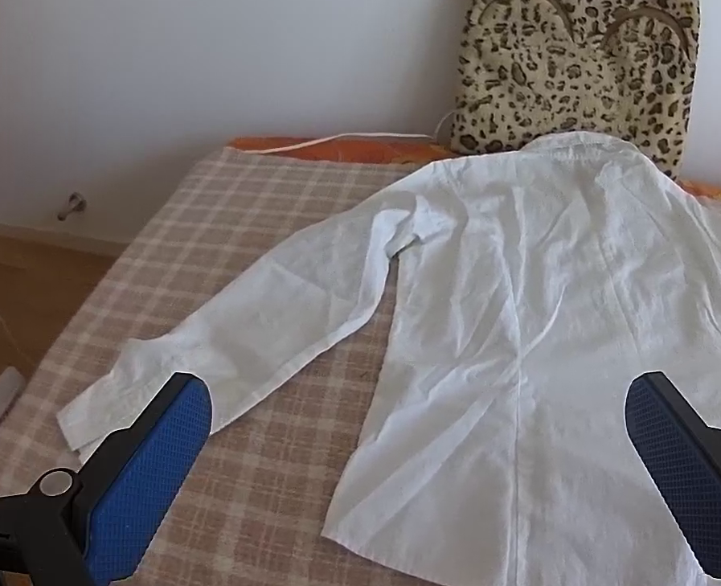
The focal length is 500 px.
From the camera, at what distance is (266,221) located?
0.545m

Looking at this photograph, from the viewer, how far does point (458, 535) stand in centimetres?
26.7

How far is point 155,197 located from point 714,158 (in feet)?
3.438

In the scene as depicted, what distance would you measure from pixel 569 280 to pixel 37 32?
1.052 m

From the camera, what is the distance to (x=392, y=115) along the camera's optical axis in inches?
28.94

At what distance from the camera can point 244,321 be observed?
16.23 inches

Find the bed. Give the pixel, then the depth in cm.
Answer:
(236, 551), 26.9 cm

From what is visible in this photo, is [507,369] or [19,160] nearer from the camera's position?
[507,369]

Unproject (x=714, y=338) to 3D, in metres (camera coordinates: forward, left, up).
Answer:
(0.373, -0.325, -0.052)

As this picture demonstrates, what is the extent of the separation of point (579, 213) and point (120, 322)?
50.7cm

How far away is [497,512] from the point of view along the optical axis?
274 mm

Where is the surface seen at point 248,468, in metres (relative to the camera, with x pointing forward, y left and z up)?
(0.314, 0.077, -0.119)

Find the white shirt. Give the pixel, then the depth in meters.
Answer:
(556,309), 0.417 meters

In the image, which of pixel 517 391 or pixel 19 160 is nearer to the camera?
pixel 517 391

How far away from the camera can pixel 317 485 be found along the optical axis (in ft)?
0.998

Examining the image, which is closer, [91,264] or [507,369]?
[507,369]

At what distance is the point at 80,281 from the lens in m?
1.007

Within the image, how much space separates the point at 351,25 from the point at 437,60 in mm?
142

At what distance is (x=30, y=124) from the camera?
0.884m
